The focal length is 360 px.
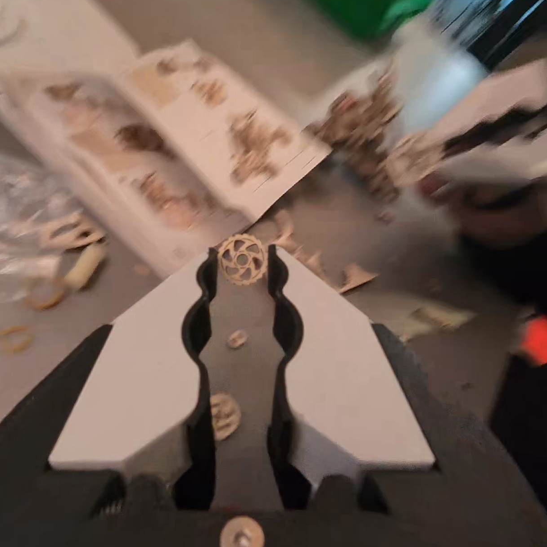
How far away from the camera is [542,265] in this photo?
12.38 inches

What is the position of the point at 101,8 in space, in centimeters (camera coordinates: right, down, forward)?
(-15.5, -23.5, 32.4)

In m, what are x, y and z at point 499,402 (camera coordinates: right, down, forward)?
(0.171, 0.101, 0.291)

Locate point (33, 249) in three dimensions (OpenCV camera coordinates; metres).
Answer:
(-0.132, -0.013, 0.188)

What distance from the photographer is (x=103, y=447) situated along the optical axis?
0.200 feet

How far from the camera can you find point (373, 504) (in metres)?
0.060

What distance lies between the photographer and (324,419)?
0.228ft

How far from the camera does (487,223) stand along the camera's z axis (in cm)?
29.3

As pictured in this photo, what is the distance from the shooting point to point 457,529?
55 mm

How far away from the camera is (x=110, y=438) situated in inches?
2.47

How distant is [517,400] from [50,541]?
326mm

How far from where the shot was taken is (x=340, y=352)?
3.39 inches

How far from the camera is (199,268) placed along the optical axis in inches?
4.58
